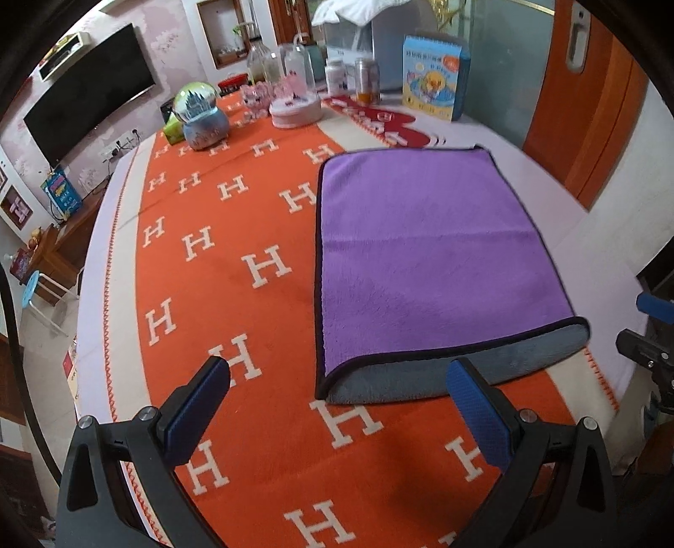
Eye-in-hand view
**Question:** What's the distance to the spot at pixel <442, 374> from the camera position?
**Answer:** ~0.19 meters

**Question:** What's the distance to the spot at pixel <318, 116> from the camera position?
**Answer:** ~0.44 meters

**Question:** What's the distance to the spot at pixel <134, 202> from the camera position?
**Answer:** ~0.40 meters

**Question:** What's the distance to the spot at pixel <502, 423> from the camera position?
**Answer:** ~0.06 meters

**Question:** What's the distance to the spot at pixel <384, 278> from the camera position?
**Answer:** ~0.25 meters

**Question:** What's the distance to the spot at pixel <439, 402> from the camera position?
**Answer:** ~0.19 meters

